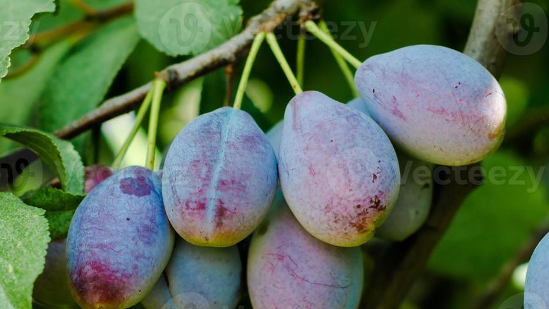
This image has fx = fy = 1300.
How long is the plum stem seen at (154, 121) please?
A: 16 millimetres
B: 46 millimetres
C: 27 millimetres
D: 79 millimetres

C

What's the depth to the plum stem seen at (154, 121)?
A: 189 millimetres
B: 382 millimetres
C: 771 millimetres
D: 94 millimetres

B

